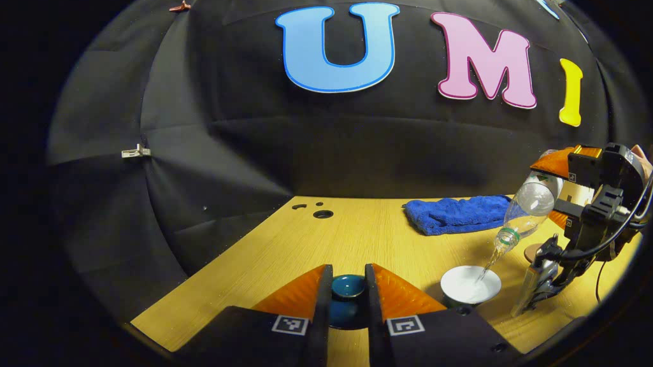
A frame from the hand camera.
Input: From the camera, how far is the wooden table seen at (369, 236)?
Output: Maybe 41.4 centimeters.
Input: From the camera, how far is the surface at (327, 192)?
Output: Maybe 63.7 centimeters.
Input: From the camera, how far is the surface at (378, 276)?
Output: Maybe 12.2 centimeters.
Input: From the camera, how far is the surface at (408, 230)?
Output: Maybe 41.8 centimeters.
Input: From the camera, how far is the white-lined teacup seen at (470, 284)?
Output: Maybe 17.9 centimeters.
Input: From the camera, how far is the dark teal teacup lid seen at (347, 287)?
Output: Maybe 11.7 centimeters.
